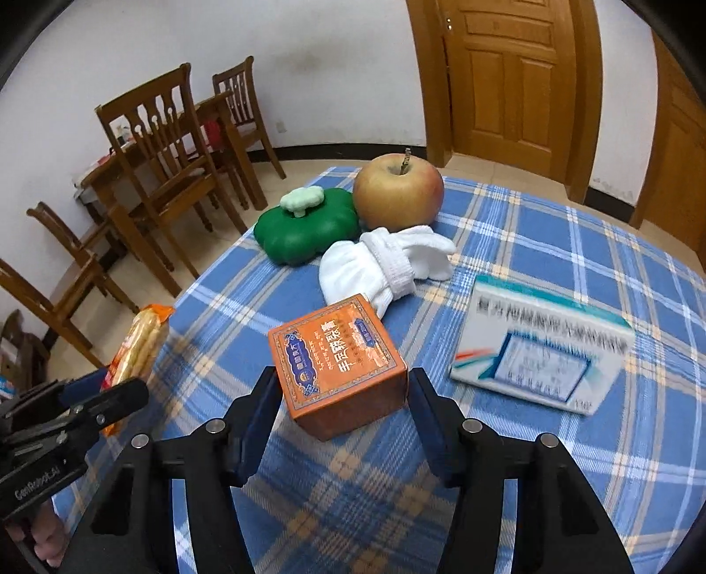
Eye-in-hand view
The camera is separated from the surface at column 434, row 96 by 1.11 m.
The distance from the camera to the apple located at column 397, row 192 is 0.17 m.
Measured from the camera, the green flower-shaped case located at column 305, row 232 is 0.20 m away.
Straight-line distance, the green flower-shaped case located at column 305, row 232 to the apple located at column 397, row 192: 0.08 m.
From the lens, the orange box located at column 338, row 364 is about 0.10 m away.
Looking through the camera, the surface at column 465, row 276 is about 0.17 m away.
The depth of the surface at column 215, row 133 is 1.08 m.
